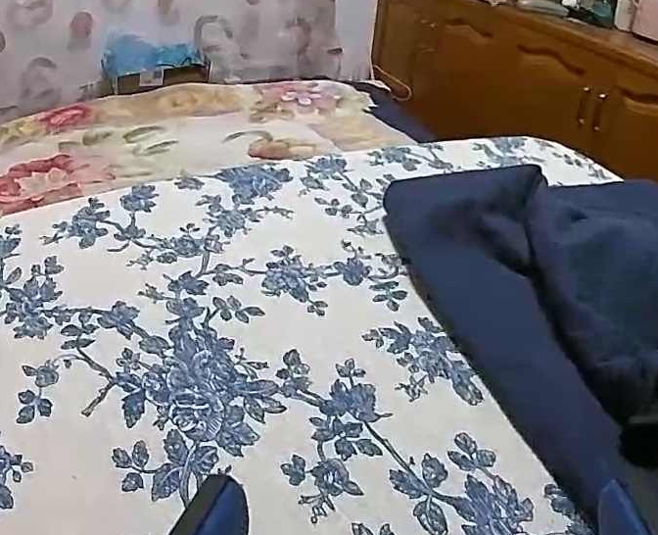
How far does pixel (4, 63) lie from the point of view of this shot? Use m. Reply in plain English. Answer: The z-distance from the camera to pixel (4, 63) is 1.673 metres.
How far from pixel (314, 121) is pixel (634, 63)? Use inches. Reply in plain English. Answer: The real-world distance between pixel (634, 63) and pixel (314, 121) is approximately 29.4 inches.
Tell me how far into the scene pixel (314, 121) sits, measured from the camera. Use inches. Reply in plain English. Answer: Pixel (314, 121) has a depth from the camera of 50.1 inches.
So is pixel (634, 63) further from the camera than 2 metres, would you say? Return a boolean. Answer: False
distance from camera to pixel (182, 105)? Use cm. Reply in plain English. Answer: Looking through the camera, pixel (182, 105) is about 128.9 centimetres away.
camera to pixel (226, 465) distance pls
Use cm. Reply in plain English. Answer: The camera sees pixel (226, 465) at a depth of 20.3 centimetres.
